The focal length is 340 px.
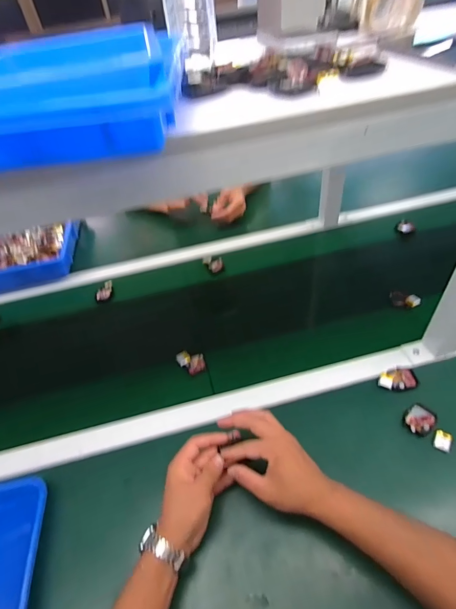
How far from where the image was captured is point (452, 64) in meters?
0.34

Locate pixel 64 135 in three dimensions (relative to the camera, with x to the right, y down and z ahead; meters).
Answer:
(-0.131, -0.135, 0.271)

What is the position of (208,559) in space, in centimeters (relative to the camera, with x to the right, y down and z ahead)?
(-2.3, 30.8, 40.9)

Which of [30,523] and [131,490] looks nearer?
[30,523]

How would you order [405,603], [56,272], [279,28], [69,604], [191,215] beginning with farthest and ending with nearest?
[279,28]
[191,215]
[56,272]
[69,604]
[405,603]

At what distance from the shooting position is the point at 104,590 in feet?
1.47

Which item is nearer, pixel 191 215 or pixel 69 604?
pixel 69 604

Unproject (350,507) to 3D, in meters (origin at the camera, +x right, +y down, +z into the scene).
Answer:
(0.136, 0.226, 0.376)

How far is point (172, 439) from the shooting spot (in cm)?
55.3

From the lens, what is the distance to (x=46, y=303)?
750 mm

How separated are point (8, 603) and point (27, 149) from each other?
1.622ft

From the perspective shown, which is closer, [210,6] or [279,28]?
[210,6]

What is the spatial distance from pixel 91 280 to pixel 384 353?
2.094 feet

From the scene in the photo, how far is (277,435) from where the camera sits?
1.390ft

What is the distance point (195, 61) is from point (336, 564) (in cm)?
67.3

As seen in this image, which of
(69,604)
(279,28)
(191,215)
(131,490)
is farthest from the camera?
(279,28)

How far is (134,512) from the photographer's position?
50.2 cm

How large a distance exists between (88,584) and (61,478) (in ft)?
0.45

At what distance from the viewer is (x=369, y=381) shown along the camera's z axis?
0.55 metres

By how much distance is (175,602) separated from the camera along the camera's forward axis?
38.4 cm

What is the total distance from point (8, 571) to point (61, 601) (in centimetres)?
7.6

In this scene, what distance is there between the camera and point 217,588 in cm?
39.0

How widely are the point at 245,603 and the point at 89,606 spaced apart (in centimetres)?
20.8
